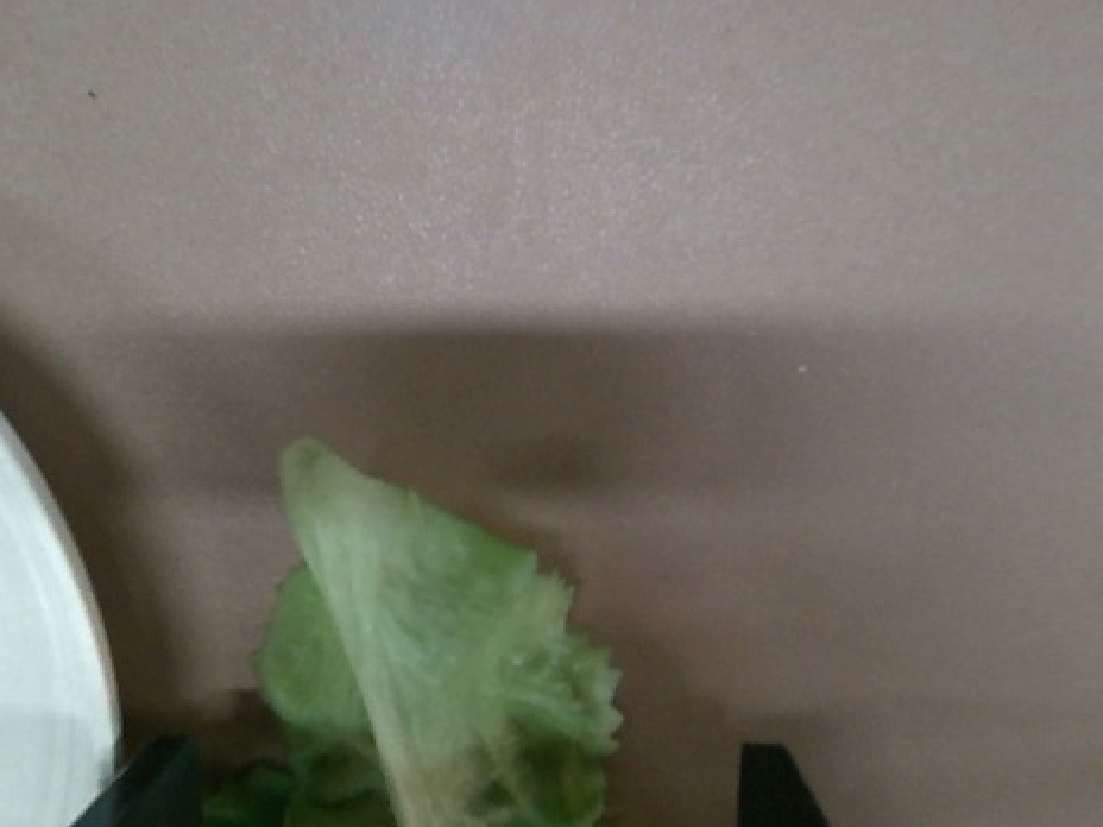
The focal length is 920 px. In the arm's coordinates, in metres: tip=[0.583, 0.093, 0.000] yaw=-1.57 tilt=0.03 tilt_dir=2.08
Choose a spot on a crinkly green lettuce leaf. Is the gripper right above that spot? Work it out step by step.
Crinkly green lettuce leaf: at (438, 664)
Where the gripper would land: (477, 766)
Gap right in the picture ≈ -0.005 m
Gap up in the picture ≈ 0.025 m
Picture right, in the arm's axes = (cos(yaw), sin(yaw)) = (cos(-1.57), sin(-1.57)) = (0.001, -1.000)
Picture up, in the arm's axes = (-sin(yaw), cos(yaw)) = (1.000, 0.001)
Move = gap right × picture right + gap up × picture up = -0.005 × (0.001, -1.000) + 0.025 × (1.000, 0.001) = (0.025, 0.005) m
Target = tip + move = (0.583, 0.093) + (0.025, 0.005) = (0.608, 0.098) m
Length of the move = √(0.025² + 0.005²) = 0.025 m
Lined up (within 0.02 m)? 0.025 ≥ 0.02, so no
